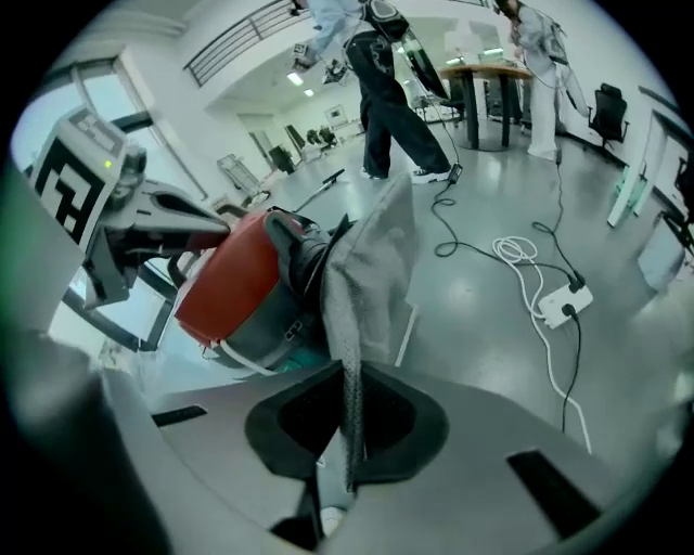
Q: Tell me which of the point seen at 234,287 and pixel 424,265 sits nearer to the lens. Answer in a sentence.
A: Checking the point seen at 234,287 against pixel 424,265, the one with less depth is the point seen at 234,287.
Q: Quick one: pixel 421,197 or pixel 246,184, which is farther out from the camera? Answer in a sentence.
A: In this photo, of pixel 246,184 and pixel 421,197, the more distant one is pixel 246,184.
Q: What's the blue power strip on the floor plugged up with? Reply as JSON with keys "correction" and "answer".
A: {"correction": "the power strip is white, not blue", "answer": "black plugs and cables"}
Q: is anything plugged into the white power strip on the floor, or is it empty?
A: Plugs are in it
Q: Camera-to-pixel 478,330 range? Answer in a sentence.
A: The range from the camera to pixel 478,330 is 36.9 centimeters.
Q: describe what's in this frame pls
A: A fisheye wrist-camera view of a bright room with a grey cloth-like item at the gripper, a red and grey object beside it, cables on the floor, and two people near a round table.
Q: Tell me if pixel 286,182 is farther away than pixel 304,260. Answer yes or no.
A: yes
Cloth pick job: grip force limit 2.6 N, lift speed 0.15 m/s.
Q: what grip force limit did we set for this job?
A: The grip force limit is 2.6 N.
